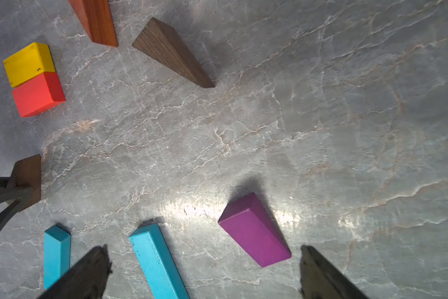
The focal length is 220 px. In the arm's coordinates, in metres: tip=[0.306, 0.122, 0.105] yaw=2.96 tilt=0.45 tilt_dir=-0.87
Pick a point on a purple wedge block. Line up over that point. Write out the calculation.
Purple wedge block: at (255, 230)
Spot straight below the gripper: (240, 181)
Error right in the picture ≈ 0.016 m
Error up in the picture ≈ -0.027 m
Picture right, in the arm's axes = (cos(yaw), sin(yaw)) = (cos(2.96), sin(2.96)) = (-0.984, 0.181)
Picture up, in the arm's axes = (-sin(yaw), cos(yaw)) = (-0.181, -0.984)
Move = error right × picture right + error up × picture up = 0.016 × (-0.984, 0.181) + (-0.027) × (-0.181, -0.984) = (-0.011, 0.029) m
Target = tip + move = (0.306, 0.122) + (-0.011, 0.029) = (0.295, 0.151) m
Length of the move = √((-0.011)² + 0.029²) = 0.031 m
Lined up before moving (within 0.02 m)? 0.031 ≥ 0.02, so no
